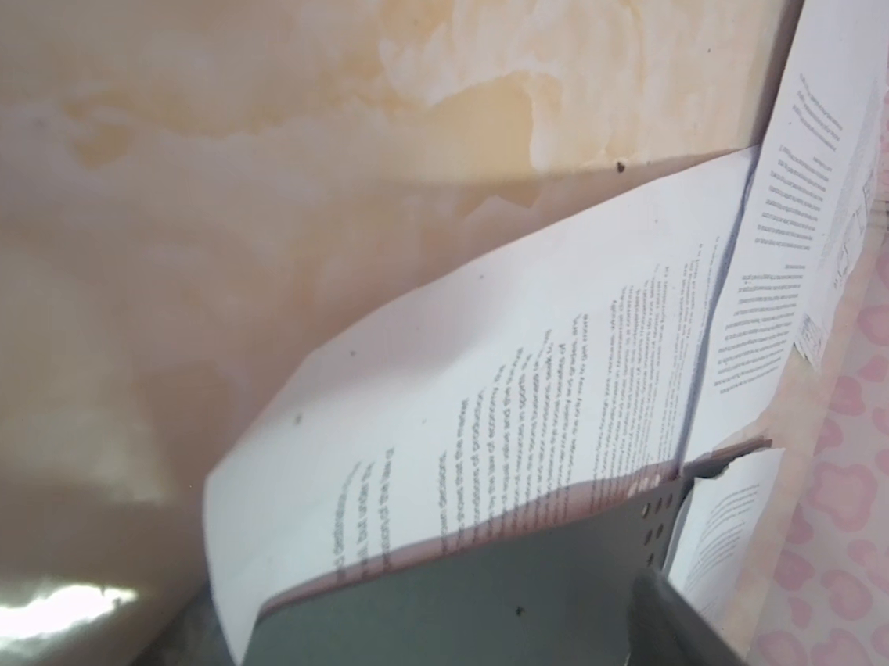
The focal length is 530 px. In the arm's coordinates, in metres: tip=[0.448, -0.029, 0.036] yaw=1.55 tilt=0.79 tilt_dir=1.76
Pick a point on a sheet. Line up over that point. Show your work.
Sheet: at (491, 410)
Going straight down, the gripper lands at: (340, 522)
Gap right in the image ≈ 0.050 m
Gap up in the image ≈ 0.005 m
Image right, in the arm's axes = (cos(yaw), sin(yaw)) = (cos(1.55), sin(1.55)) = (0.021, 1.000)
Image up, in the arm's axes = (-sin(yaw), cos(yaw)) = (-1.000, 0.021)
Move = gap right × image right + gap up × image up = 0.050 × (0.021, 1.000) + 0.005 × (-1.000, 0.021) = (-0.004, 0.050) m
Goal = tip + move = (0.448, -0.029) + (-0.004, 0.050) = (0.444, 0.021) m
Length of the move = √((-0.004)² + 0.050²) = 0.050 m
Lined up before moving (within 0.02 m)? 0.050 ≥ 0.02, so no
